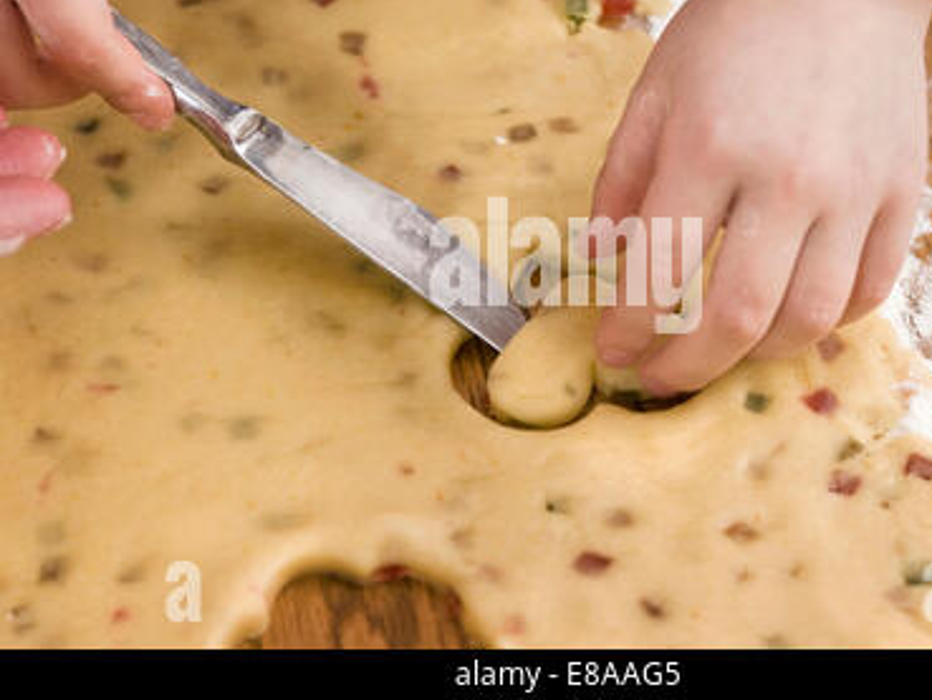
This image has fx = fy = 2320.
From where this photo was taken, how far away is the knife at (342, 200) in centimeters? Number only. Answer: 61.6
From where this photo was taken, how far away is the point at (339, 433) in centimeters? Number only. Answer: 59.4
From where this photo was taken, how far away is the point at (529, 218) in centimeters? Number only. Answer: 64.2
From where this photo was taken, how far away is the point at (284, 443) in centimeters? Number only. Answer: 59.2
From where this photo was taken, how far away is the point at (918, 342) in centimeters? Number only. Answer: 63.0
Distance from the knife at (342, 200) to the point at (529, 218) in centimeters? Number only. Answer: 5.6
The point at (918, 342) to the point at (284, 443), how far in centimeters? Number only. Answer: 17.4
